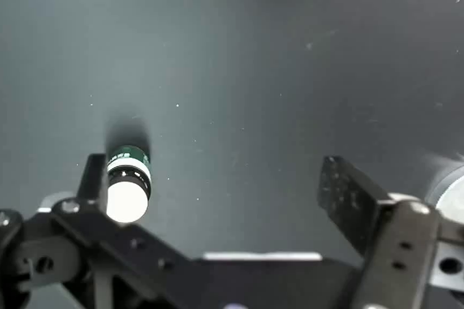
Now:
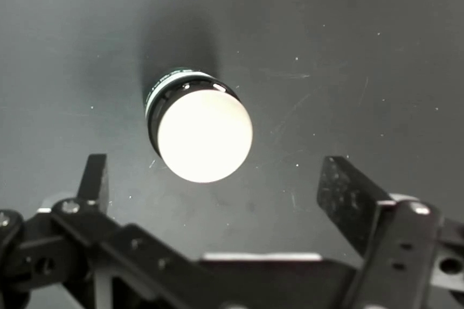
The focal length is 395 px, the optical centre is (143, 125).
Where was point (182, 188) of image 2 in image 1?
hidden
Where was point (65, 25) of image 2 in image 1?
[61, 120]
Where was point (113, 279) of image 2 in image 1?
on the gripper
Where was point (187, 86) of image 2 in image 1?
[123, 173]
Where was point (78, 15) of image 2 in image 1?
[69, 115]
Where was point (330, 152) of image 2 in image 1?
[216, 191]
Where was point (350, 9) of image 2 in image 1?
[225, 115]
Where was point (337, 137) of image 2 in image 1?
[220, 183]
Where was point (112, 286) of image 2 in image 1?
on the gripper
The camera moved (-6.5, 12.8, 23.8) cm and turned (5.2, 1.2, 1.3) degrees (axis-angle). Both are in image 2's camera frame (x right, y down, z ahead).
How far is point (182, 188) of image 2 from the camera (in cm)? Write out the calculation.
In image 1: hidden, so can't triangulate
Depth by eye ≈ 35.6 cm
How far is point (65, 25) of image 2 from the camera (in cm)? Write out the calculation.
In image 1: (61, 120)
Lens distortion: small
Corrected for the turn = (61, 120) rotated by (-5.2, -1.2, -1.3) degrees = (52, 158)
Shift in y = 158 − 25 = 133 px
Pixels from centre = 158 − 125 = 33 px
Depth = (focal length × move down − pixels from centre × move ahead) ÷ shift = (395 × 12.8 − 33 × 23.8) ÷ 133 = (5056 − 785.4) ÷ 133 = 4270.6 ÷ 133 = 32.1 cm
